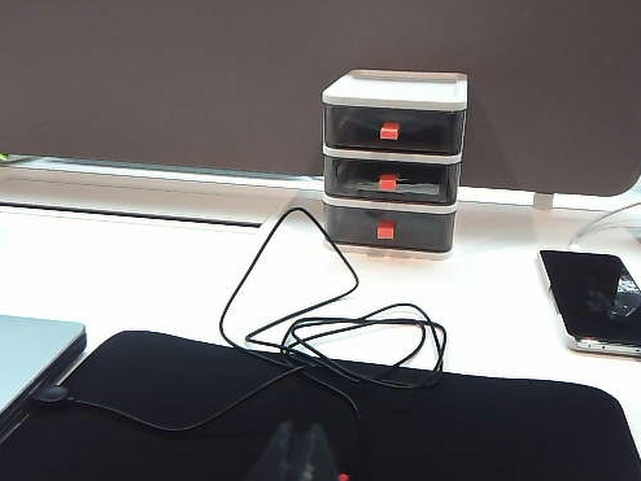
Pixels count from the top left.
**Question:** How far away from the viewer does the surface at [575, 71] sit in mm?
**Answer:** 614 mm

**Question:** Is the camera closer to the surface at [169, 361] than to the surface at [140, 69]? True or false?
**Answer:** true

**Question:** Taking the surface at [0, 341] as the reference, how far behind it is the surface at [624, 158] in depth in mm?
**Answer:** 227 mm

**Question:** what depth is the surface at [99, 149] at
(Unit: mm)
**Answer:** 797 mm

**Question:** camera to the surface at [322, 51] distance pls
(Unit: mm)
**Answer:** 668 mm

